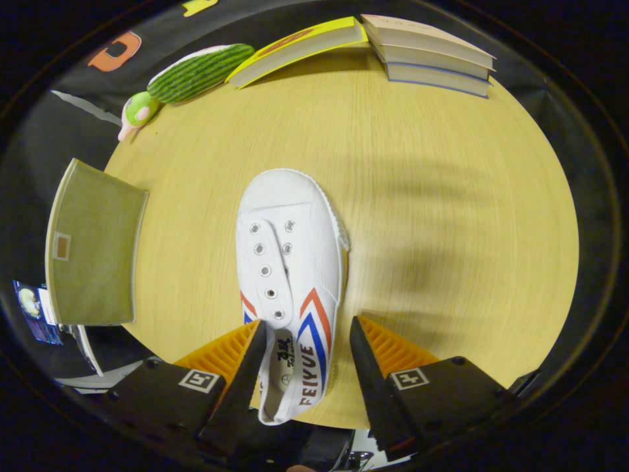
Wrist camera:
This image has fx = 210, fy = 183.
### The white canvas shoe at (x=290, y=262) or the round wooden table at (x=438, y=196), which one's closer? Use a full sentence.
Out of the round wooden table at (x=438, y=196) and the white canvas shoe at (x=290, y=262), closest to the camera is the white canvas shoe.

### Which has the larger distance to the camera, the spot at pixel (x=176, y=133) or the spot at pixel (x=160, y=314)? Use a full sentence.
Ranking the spot at pixel (x=176, y=133) and the spot at pixel (x=160, y=314) by depth, the farther comes out as the spot at pixel (x=176, y=133).

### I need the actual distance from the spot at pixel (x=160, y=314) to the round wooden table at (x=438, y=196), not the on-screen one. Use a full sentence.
The 3D distance between the spot at pixel (x=160, y=314) and the round wooden table at (x=438, y=196) comes to 38 cm.

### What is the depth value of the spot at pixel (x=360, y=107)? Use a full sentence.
The distance between the camera and the spot at pixel (x=360, y=107) comes out to 23 cm.

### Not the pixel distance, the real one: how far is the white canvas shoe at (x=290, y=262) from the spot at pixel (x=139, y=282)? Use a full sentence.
Going straight from the white canvas shoe at (x=290, y=262) to the spot at pixel (x=139, y=282) covers 29 cm.

